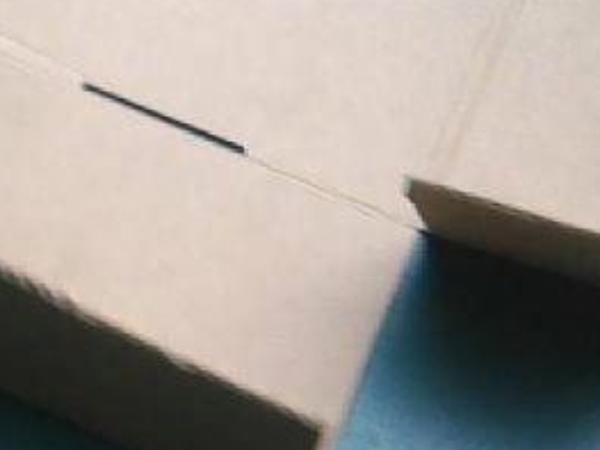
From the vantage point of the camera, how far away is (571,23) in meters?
0.395

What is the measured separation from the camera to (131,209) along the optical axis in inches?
14.01

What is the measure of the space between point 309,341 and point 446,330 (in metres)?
0.041

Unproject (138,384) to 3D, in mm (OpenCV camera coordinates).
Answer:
(-38, 38, 263)

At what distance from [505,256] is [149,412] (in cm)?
13.2

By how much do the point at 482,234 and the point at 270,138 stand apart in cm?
7.4

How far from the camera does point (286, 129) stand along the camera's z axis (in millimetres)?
372

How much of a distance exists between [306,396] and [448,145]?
0.096m

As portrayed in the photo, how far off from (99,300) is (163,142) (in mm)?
58

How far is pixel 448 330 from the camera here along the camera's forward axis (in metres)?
0.345

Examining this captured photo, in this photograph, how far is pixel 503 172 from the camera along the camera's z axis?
369 millimetres

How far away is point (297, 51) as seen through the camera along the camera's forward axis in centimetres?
38.5

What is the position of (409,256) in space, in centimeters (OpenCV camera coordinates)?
(3.3, 1.0, 35.5)

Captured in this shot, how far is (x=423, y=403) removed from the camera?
0.335 m

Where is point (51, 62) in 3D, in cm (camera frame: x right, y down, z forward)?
(-8.4, -5.5, 37.7)

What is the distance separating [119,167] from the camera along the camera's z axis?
0.362 metres

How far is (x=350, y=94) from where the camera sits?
37.9cm

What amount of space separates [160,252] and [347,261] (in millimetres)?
58
